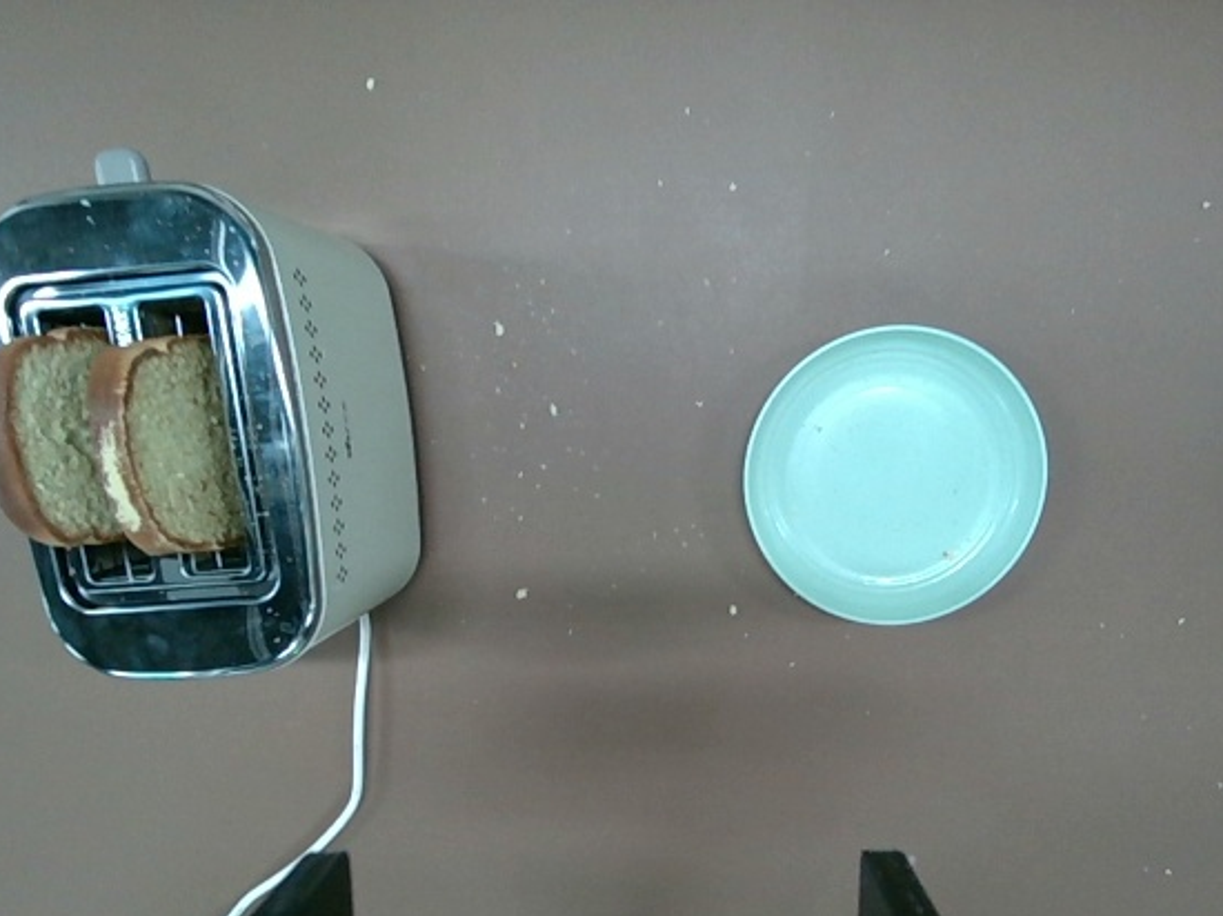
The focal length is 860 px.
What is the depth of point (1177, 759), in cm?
61.2
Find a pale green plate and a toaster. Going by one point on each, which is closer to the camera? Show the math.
Pale green plate: pixel (899, 472), depth ≈ 58.1 cm
Toaster: pixel (343, 423), depth ≈ 47.6 cm
Comparison: 47.6 < 58.1
Closer to the camera: toaster
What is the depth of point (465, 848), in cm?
65.7
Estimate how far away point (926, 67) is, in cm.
53.9
